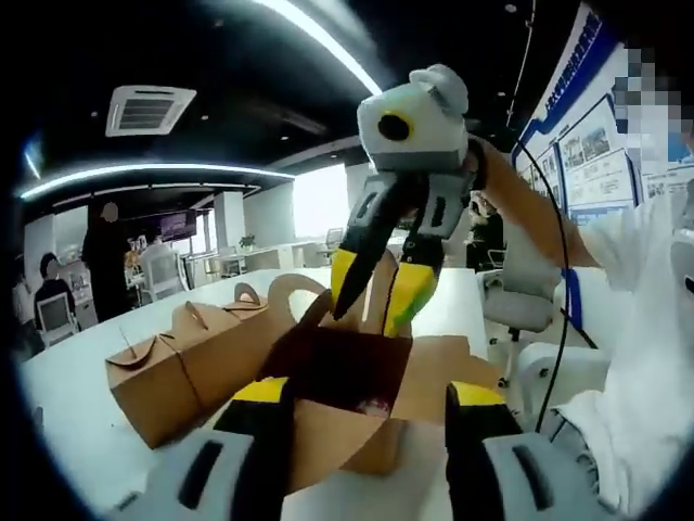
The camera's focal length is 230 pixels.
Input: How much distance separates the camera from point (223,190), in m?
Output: About 4.696 meters
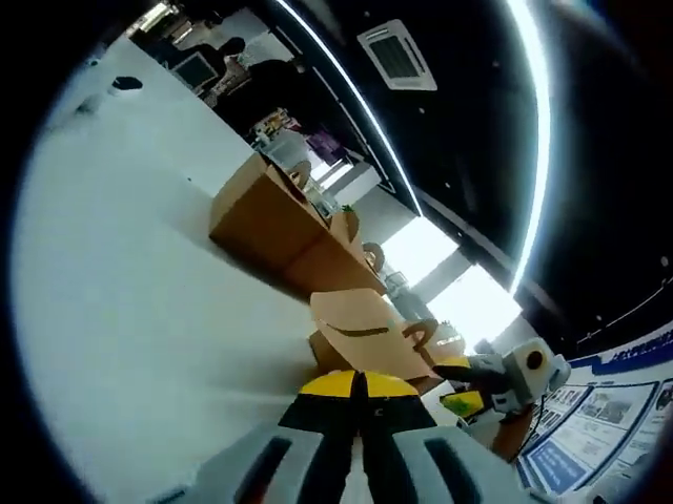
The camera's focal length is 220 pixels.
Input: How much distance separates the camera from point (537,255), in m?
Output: About 2.445 meters
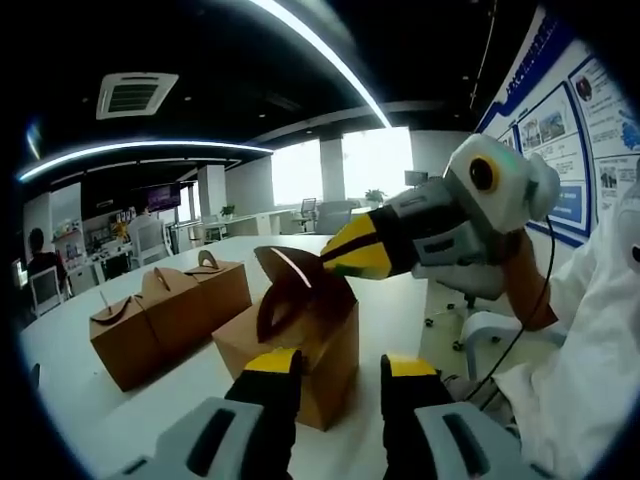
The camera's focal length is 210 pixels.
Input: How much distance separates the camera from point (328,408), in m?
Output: About 0.136 meters
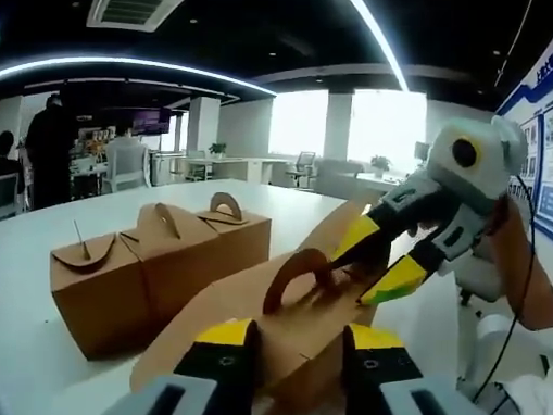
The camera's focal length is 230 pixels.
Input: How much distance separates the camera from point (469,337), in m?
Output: About 0.793 meters
